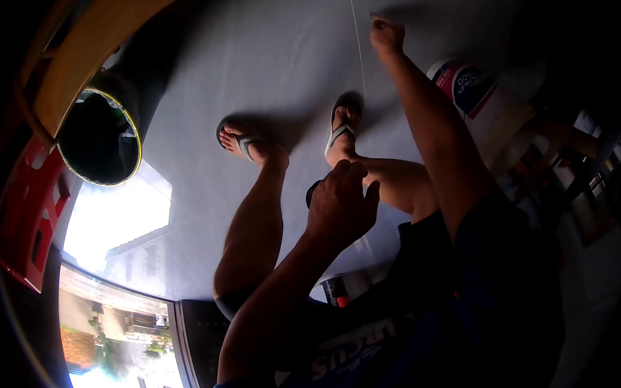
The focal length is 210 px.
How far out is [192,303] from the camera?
169.7cm

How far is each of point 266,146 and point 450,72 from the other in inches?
24.52

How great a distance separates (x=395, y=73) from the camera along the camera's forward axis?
34.2 cm

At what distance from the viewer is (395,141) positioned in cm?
78.1

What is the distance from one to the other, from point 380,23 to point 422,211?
0.416 m

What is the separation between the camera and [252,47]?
0.399 metres

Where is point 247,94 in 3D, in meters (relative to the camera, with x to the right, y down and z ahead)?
(-0.169, -0.263, 0.498)

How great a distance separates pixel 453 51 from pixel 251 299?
0.884 meters

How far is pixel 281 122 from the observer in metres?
0.607

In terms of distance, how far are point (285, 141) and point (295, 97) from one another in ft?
0.524

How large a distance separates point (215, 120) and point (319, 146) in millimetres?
362

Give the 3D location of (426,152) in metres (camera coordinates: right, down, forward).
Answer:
(0.184, -0.067, 0.296)

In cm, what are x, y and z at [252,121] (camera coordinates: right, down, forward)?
(-17.6, -21.6, 59.2)

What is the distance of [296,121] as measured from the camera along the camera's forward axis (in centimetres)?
62.0

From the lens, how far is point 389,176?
18.97 inches

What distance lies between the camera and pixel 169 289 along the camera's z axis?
1.929 meters

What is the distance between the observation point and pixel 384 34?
1.076ft
